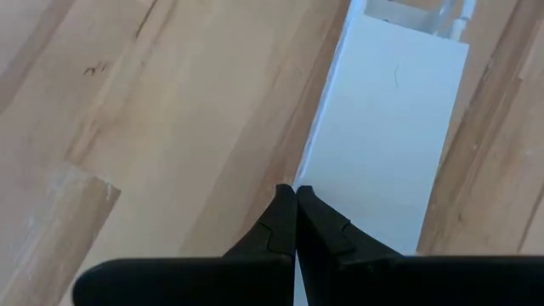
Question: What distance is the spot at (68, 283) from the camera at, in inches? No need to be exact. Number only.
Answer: 6

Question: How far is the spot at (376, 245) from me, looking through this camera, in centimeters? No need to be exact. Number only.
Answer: 6

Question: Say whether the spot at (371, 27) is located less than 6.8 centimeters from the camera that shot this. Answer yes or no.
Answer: No.

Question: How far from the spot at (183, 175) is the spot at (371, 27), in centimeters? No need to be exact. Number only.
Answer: 12

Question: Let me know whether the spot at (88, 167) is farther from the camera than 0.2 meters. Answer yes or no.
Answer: No.

